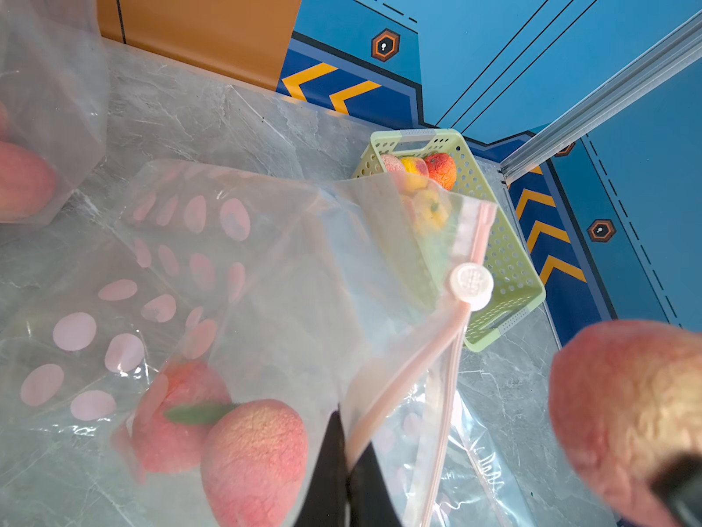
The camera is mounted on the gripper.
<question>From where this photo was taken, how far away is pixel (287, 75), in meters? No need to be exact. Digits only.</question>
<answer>0.46</answer>
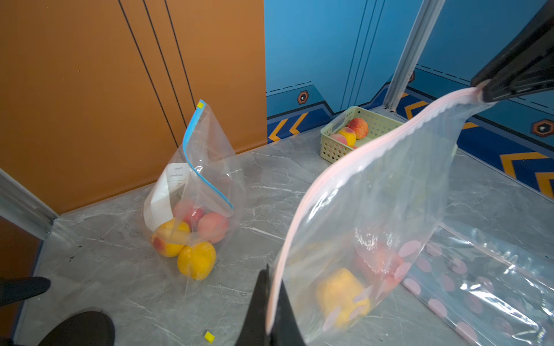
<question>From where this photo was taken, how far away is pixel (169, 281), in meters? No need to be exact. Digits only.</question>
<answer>0.37</answer>
